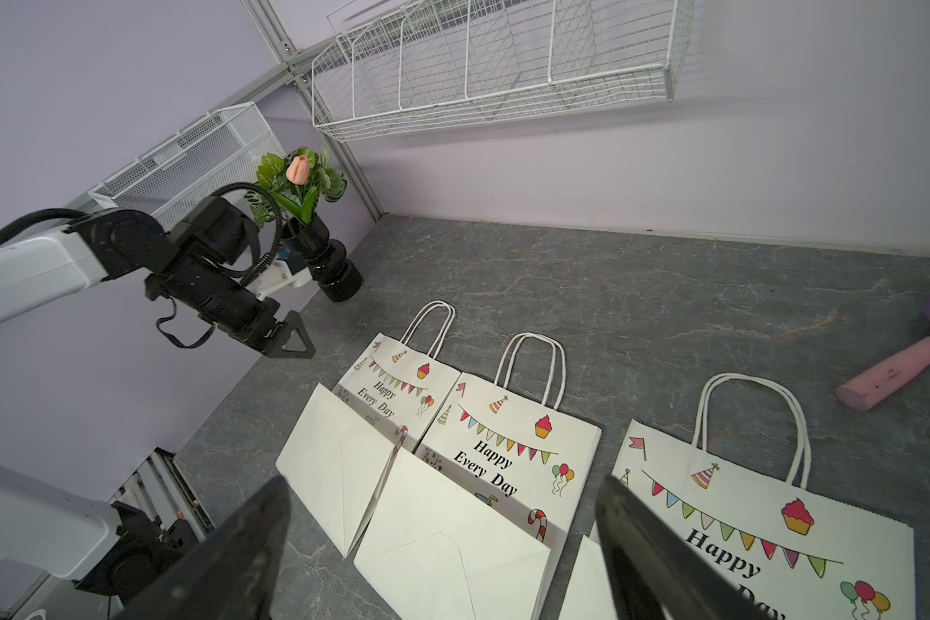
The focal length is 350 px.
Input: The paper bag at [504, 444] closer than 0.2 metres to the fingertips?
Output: nope
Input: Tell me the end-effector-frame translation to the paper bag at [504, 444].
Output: right: 0.081 metres, down: 0.267 metres and forward: 0.263 metres
